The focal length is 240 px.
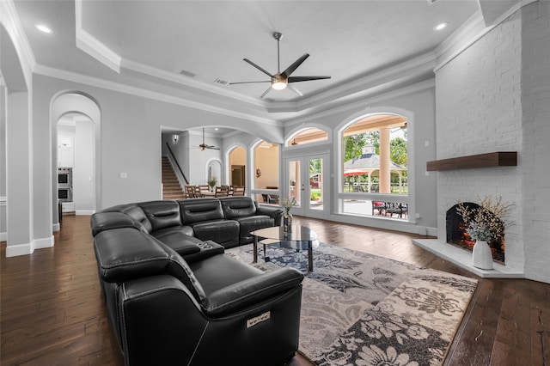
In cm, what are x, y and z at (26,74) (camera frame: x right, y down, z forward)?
(-378, -165, 367)

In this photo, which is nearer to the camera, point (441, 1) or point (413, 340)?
point (413, 340)

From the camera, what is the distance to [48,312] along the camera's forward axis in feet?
7.37

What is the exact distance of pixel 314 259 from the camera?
11.8 ft

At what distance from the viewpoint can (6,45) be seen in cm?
295

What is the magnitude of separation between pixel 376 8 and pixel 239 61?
99.0 inches

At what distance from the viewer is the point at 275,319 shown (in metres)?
1.44

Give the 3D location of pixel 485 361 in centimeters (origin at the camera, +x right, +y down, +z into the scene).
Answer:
(142, 120, 163)

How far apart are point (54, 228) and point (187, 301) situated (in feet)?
21.7

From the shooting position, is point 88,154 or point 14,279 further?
point 88,154

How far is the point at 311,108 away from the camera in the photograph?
7.03 m

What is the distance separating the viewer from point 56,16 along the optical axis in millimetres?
2959

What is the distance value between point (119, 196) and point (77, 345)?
12.8 ft

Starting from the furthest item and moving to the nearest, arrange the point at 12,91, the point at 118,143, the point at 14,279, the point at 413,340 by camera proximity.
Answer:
1. the point at 118,143
2. the point at 12,91
3. the point at 14,279
4. the point at 413,340

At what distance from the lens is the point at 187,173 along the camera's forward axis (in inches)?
428

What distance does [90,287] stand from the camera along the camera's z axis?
2.77m

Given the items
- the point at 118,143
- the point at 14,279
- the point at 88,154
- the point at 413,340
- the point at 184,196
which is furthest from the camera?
the point at 184,196

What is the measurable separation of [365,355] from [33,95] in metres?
6.07

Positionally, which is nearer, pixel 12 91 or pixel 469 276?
pixel 469 276

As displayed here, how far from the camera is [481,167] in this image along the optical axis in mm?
3432

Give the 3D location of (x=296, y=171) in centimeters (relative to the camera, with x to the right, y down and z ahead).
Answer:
(79, -42, 867)

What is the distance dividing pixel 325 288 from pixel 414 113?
4616mm

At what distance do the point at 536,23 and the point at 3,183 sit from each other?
894 cm
